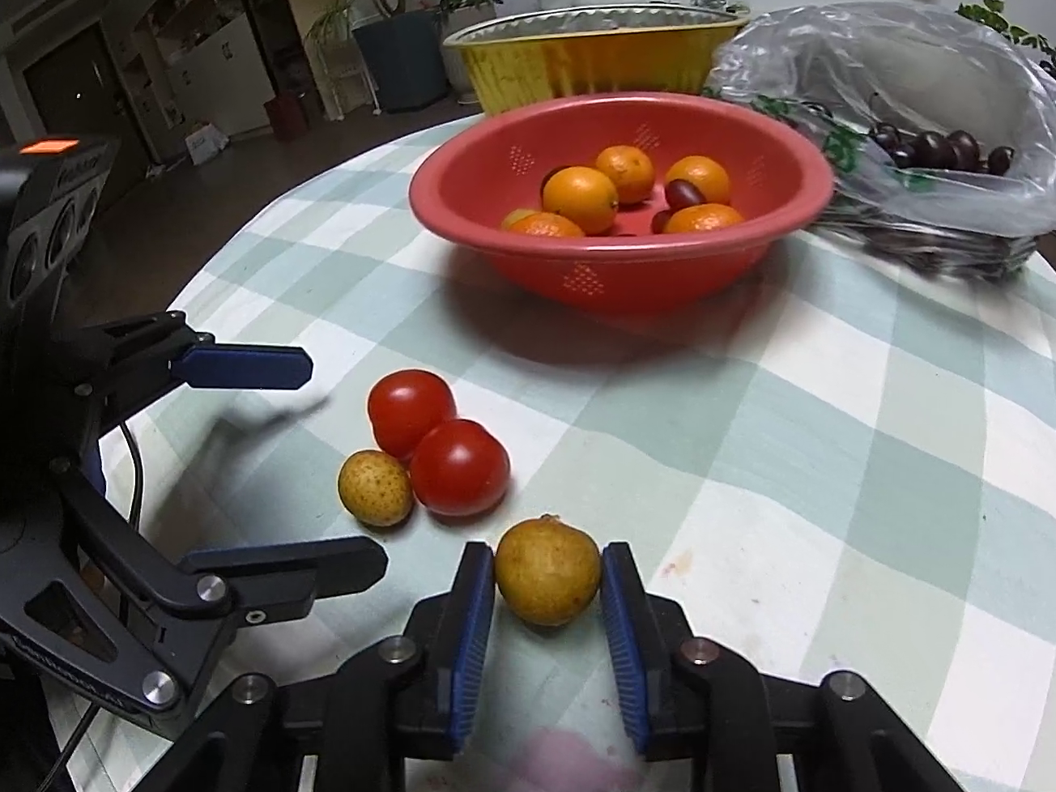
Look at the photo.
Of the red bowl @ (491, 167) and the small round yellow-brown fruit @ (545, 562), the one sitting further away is the red bowl.
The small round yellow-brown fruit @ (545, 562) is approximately 2.6 centimeters in width.
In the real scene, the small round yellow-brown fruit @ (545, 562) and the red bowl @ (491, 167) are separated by 22.5 centimeters, point to point.
